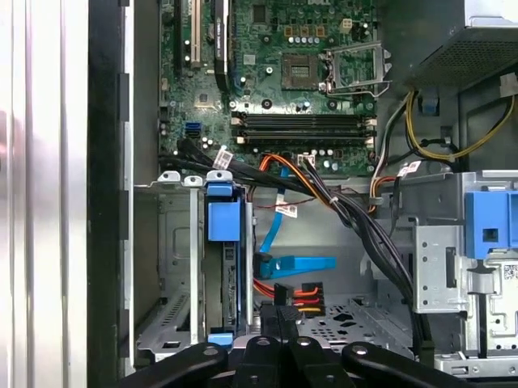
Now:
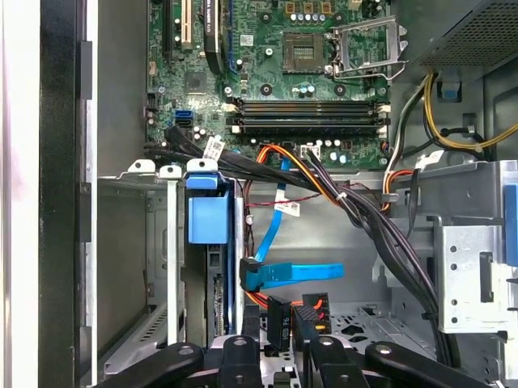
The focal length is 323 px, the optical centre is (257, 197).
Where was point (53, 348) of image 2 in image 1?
[99, 327]
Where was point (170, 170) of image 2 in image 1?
[192, 179]
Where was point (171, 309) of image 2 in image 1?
[193, 296]
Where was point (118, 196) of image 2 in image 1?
[138, 199]
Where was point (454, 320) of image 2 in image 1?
[425, 302]
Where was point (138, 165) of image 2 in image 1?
[166, 175]
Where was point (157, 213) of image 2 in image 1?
[168, 215]
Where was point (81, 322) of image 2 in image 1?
[120, 305]
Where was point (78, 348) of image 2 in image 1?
[119, 327]
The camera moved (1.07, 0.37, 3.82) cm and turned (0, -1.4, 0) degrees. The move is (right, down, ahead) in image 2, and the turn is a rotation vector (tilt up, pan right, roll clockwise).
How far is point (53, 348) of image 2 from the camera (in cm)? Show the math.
Match in image 1: (99, 327)
Lens distortion: small
Without the rotation = (99, 327) rotated by (0, 1.4, 0) degrees = (109, 326)
Parallax in x = 109 - 53 = 56 px
Pixels from centre = 109 - 257 = -148 px
Depth = (focal length * move right - pixels from centre * move ahead) / parallax = (323 * 1.07 - (-148) * 3.82) / 56 = (345.61 - (-565.36)) / 56 = 910.97 / 56 = 16.3 cm
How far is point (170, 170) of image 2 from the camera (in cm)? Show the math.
Match in image 1: (192, 179)
Lens distortion: small
Without the rotation = (192, 179) rotated by (0, 1.4, 0) degrees = (200, 179)
Parallax in x = 200 - 170 = 30 px
Pixels from centre = 200 - 257 = -57 px
Depth = (focal length * move right - pixels from centre * move ahead) / parallax = (323 * 1.07 - (-57) * 3.82) / 30 = (345.61 - (-217.74)) / 30 = 563.35 / 30 = 18.8 cm
